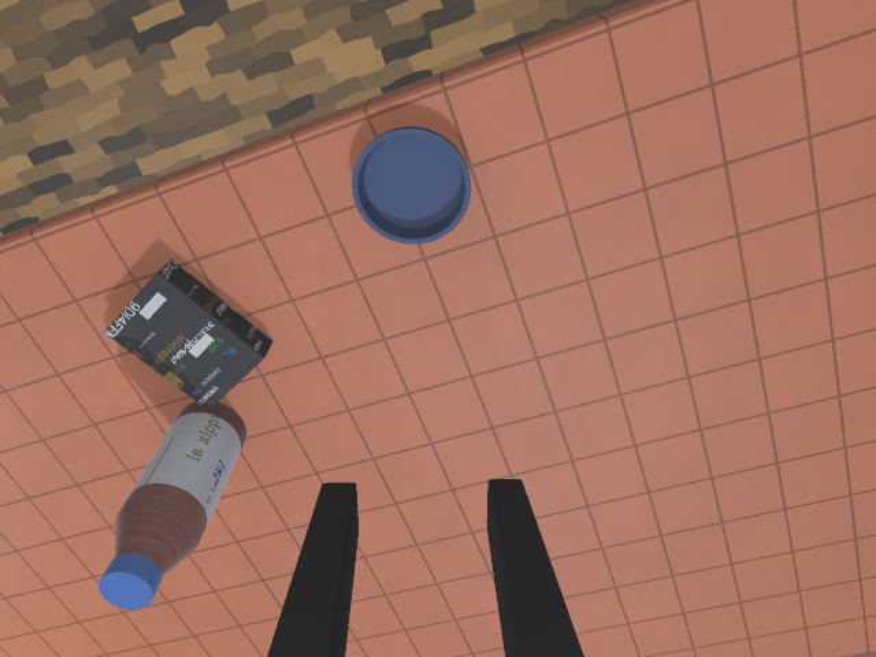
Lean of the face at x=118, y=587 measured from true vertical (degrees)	90
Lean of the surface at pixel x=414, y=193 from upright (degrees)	90
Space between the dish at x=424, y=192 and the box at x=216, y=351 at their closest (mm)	113
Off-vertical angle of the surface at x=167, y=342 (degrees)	90
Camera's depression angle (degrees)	61
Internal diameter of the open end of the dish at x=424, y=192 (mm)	62
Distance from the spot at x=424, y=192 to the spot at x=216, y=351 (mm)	169
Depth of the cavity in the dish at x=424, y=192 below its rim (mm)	12
